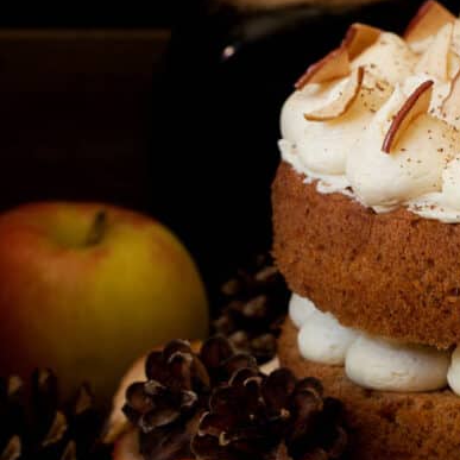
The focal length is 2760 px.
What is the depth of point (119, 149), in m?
1.234
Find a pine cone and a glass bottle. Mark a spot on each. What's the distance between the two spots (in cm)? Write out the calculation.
Pine cone: at (271, 434), depth ≈ 83.3 cm
Glass bottle: at (270, 14), depth ≈ 108.1 cm
Gap across the image ≈ 14.8 cm
Depth gap = 108.1 − 83.3 = 24.8 cm
Distance = √(gap across the image² + depth gap²) = √(14.8² + 24.8²) = 28.9 cm
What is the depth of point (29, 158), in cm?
123.6
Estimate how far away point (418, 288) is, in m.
0.829
